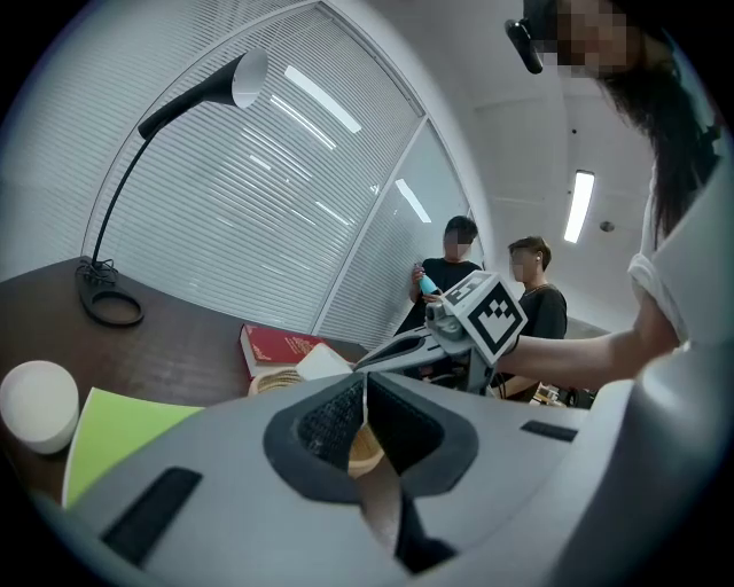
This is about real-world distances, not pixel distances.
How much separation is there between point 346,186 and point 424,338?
2.605 ft

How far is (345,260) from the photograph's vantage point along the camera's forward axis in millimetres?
859

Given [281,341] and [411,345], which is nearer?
[411,345]

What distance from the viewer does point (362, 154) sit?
0.733 m

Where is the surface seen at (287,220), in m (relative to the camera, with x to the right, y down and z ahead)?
(-0.316, -0.283, 0.629)

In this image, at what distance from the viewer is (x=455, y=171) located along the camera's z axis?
50.68 inches

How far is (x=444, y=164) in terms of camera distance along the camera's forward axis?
1.177 metres

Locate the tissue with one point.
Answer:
(321, 360)

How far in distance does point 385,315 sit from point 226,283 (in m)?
0.955

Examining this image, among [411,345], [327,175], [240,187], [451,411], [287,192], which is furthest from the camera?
[327,175]

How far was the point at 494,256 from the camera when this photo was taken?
2.970 metres

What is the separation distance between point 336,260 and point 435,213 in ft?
3.089

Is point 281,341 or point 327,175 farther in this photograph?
point 327,175

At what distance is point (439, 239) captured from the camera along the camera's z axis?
1.396 m

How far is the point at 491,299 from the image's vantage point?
0.458 feet

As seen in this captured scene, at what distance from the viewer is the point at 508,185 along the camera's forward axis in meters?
2.006

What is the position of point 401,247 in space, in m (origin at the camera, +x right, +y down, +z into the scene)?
(0.235, -0.293, 1.111)

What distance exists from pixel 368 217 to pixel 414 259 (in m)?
0.528
